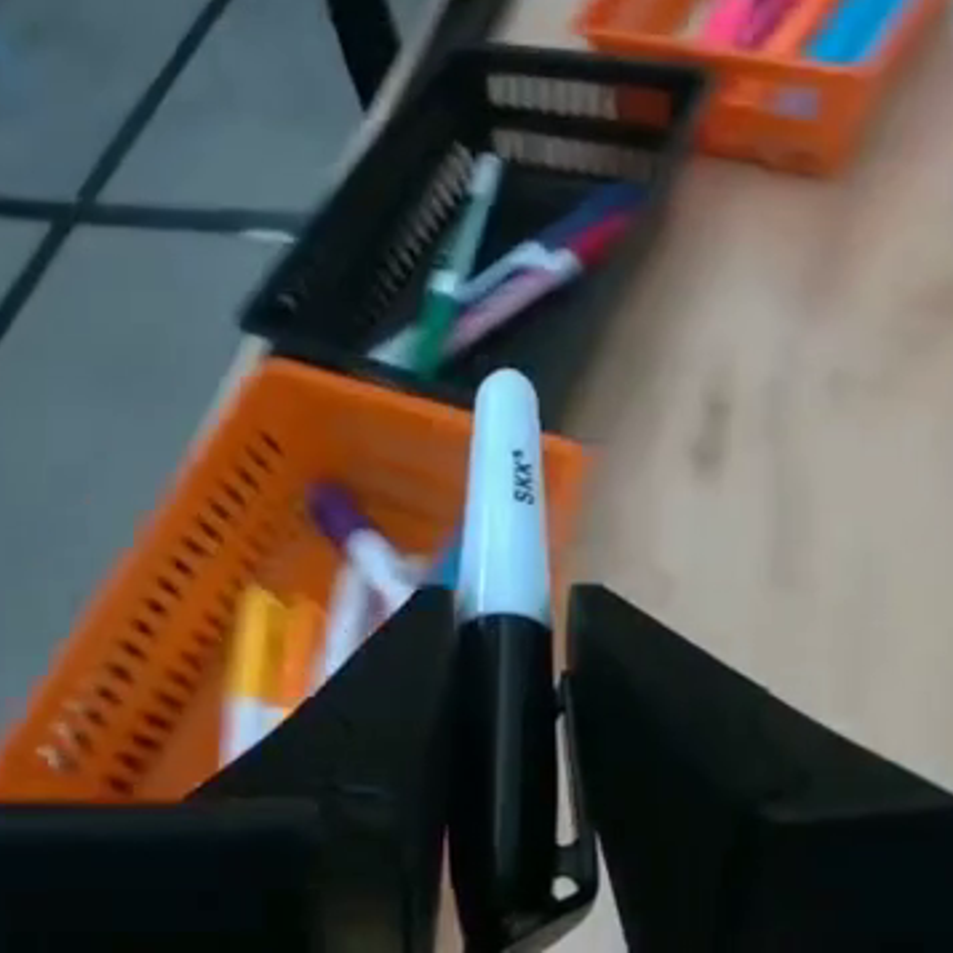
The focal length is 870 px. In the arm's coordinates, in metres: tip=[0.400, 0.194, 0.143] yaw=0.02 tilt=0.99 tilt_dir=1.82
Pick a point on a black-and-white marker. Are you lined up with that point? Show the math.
Black-and-white marker: at (503, 513)
Spot straight below the gripper: (518, 631)
Gap right in the image ≈ 0.001 m
Gap up in the image ≈ 0.010 m
Image right, in the arm's axes = (cos(yaw), sin(yaw)) = (cos(0.02), sin(0.02)) = (1.000, 0.020)
Image up, in the arm's axes = (-sin(yaw), cos(yaw)) = (-0.020, 1.000)
Move = gap right × image right + gap up × image up = 0.001 × (1.000, 0.020) + 0.010 × (-0.020, 1.000) = (0.001, 0.010) m
Target = tip + move = (0.400, 0.194) + (0.001, 0.010) = (0.401, 0.204) m
Length of the move = √(0.001² + 0.010²) = 0.010 m
Lined up (within 0.02 m)? 0.010 < 0.02, so yes
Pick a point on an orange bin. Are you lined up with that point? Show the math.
Orange bin: at (182, 585)
Spot straight below the gripper: (518, 631)
Gap right in the image ≈ -0.127 m
Gap up in the image ≈ 0.076 m
Image right, in the arm's axes = (cos(yaw), sin(yaw)) = (cos(0.02), sin(0.02)) = (1.000, 0.020)
Image up, in the arm's axes = (-sin(yaw), cos(yaw)) = (-0.020, 1.000)
Move = gap right × image right + gap up × image up = -0.127 × (1.000, 0.020) + 0.076 × (-0.020, 1.000) = (-0.129, 0.073) m
Target = tip + move = (0.400, 0.194) + (-0.129, 0.073) = (0.271, 0.267) m
Length of the move = √((-0.129)² + 0.073²) = 0.148 m
Lined up (within 0.02 m)? 0.148 ≥ 0.02, so no
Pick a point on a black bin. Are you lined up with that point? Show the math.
Black bin: at (473, 209)
Spot straight below the gripper: (518, 631)
Gap right in the image ≈ -0.036 m
Gap up in the image ≈ 0.239 m
Image right, in the arm's axes = (cos(yaw), sin(yaw)) = (cos(0.02), sin(0.02)) = (1.000, 0.020)
Image up, in the arm's axes = (-sin(yaw), cos(yaw)) = (-0.020, 1.000)
Move = gap right × image right + gap up × image up = -0.036 × (1.000, 0.020) + 0.239 × (-0.020, 1.000) = (-0.041, 0.238) m
Target = tip + move = (0.400, 0.194) + (-0.041, 0.238) = (0.359, 0.432) m
Length of the move = √((-0.041)² + 0.238²) = 0.242 m
Lined up (within 0.02 m)? 0.242 ≥ 0.02, so no
